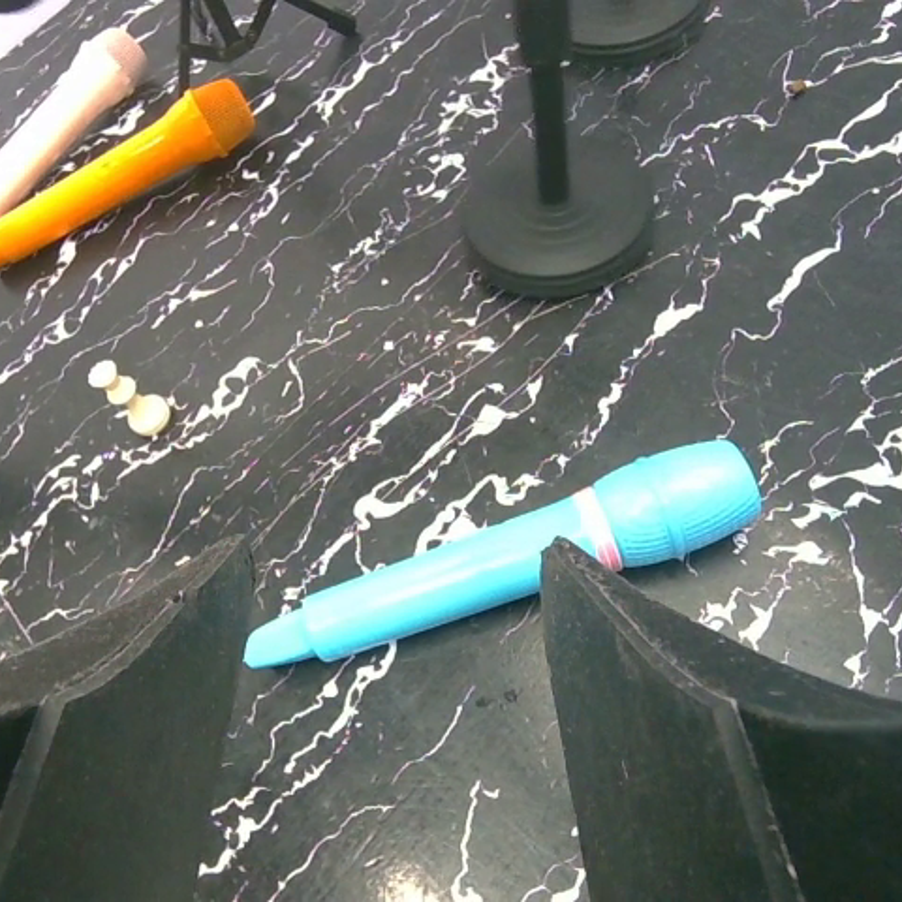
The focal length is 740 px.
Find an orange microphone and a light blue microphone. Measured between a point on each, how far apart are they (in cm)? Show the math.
Orange microphone: pixel (109, 179), depth ≈ 53.3 cm
Light blue microphone: pixel (513, 555), depth ≈ 31.3 cm
Difference in the image plane ≈ 35.7 cm
Depth difference = 53.3 - 31.3 = 22.0 cm
Straight-line distance = sqrt(difference in the image plane^2 + depth difference^2) = sqrt(35.7^2 + 22.0^2) = 41.9 cm
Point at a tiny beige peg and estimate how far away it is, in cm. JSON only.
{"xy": [128, 399], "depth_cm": 42.1}
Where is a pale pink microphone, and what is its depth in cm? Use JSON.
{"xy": [36, 141], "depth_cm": 58.6}
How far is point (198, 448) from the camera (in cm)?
43.2
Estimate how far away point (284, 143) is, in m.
0.540
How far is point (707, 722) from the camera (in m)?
0.069
